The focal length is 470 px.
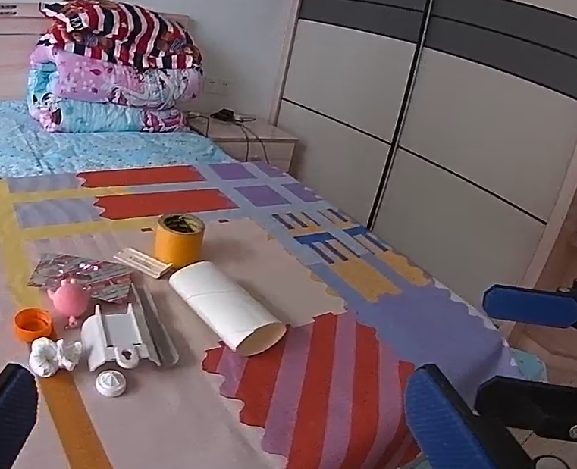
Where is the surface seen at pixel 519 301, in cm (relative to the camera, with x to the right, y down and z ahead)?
(12.7, 3.5, 23.0)

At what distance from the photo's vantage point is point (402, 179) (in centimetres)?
210.4

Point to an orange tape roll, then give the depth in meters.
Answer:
[180, 239], 0.441 meters

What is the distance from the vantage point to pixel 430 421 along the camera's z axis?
10.2cm

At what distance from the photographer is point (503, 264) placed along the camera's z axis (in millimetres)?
1779

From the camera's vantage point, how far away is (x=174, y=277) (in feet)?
1.33

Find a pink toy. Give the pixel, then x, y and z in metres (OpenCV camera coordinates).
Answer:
(70, 300), at (-0.174, 0.053, 0.342)

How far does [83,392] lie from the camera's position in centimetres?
28.8

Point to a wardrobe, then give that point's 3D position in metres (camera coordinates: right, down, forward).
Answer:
[453,27], at (0.741, -0.890, 1.802)

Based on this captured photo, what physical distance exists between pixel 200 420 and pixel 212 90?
2.27m

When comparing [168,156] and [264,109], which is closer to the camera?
[168,156]

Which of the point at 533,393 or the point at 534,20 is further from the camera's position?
the point at 534,20

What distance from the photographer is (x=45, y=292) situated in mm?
367

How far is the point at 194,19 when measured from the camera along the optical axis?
6.897 feet

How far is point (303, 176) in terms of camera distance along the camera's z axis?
2.55 meters

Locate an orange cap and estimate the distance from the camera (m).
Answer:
(33,324), 0.324 m

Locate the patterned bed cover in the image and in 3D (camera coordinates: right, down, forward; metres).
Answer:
[134,451], at (-0.094, 0.139, 0.261)

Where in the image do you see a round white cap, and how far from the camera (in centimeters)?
[113,383], 29.8 centimeters

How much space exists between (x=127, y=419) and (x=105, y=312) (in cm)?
11.5

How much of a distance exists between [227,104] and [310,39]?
590 millimetres

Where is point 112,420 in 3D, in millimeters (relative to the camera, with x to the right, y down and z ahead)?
(-114, 125, 277)

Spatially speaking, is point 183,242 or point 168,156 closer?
point 183,242

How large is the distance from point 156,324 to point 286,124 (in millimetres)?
2354
